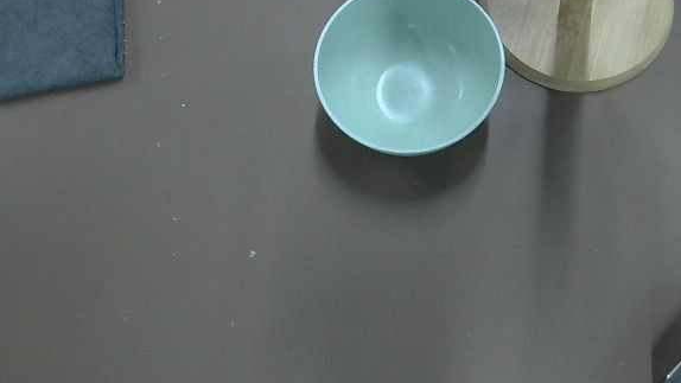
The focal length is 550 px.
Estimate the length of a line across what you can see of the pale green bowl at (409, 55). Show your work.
Actual span ≈ 13.2 cm
Opposite edges: (324, 108), (493, 24)
Apparent span = √((493 − 324)² + (108 − 24)²) = 189 px
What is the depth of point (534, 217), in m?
0.404
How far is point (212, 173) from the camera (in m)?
0.432
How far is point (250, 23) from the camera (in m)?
0.464
